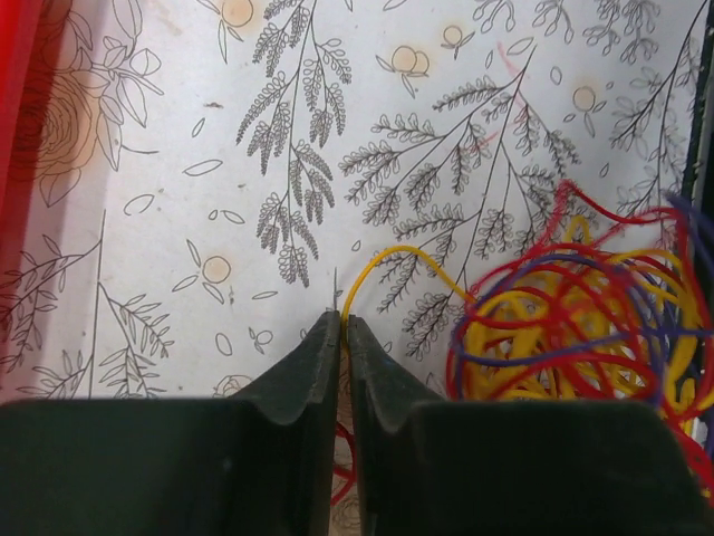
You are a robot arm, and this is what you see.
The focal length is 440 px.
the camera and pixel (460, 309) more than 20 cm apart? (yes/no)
No.
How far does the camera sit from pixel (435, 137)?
15.6 cm.
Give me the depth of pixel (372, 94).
15.4 cm.
